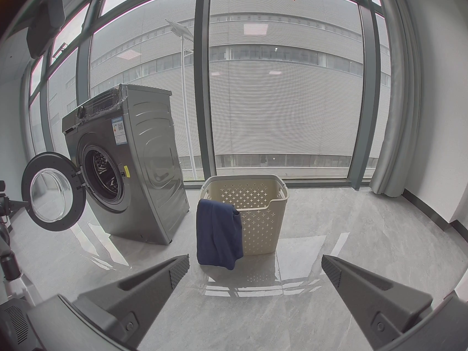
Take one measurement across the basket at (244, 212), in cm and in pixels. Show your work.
Actual size ≈ 41.8 cm
Edges: (243, 175), (246, 255)
Size in the image = √((246 - 243)² + (255 - 175)²) = 80 px
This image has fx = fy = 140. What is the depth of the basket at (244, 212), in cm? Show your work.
Distance = focal length × actual size / size in the image = 140 × 41.8 / 80 = 73.2 cm
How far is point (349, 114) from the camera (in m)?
1.13
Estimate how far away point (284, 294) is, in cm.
51.4
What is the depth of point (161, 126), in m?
0.66
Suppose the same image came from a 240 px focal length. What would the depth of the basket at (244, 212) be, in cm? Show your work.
Distance = focal length × actual size / size in the image = 240 × 41.8 / 80 = 125.4 cm
